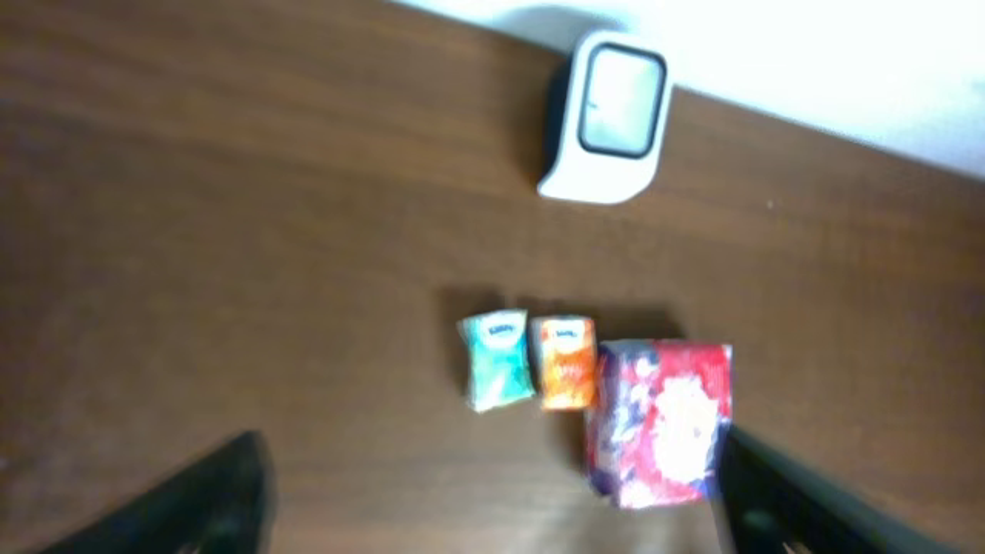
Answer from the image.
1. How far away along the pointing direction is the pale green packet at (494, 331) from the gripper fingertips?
Roughly 10.5 inches.
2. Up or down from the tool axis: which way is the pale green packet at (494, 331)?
Down.
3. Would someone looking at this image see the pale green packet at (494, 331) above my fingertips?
Yes.
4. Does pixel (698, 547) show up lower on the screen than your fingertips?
Yes.
